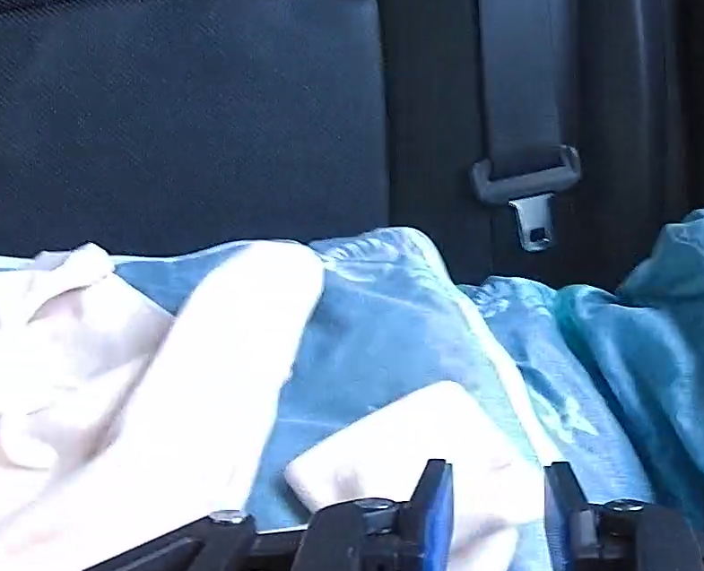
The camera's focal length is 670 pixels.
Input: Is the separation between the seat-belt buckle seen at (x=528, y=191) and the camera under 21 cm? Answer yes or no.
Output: No
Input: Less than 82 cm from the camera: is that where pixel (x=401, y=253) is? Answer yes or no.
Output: Yes
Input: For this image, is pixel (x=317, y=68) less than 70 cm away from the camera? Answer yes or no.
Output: Yes
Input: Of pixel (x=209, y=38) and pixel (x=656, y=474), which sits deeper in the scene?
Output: Pixel (x=209, y=38)
